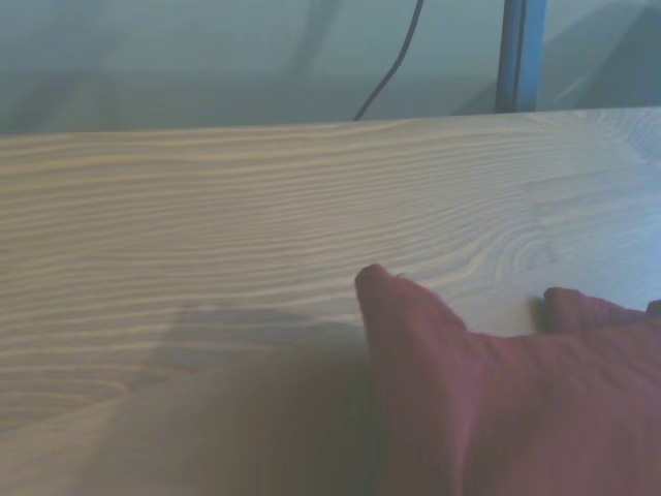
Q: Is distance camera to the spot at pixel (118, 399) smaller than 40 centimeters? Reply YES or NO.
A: YES.
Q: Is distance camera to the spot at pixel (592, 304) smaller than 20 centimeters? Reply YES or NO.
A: NO.
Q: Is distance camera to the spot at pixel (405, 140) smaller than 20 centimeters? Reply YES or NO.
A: NO.
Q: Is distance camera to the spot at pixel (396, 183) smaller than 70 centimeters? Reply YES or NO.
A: YES.
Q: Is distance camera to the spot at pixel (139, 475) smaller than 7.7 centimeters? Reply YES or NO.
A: NO.
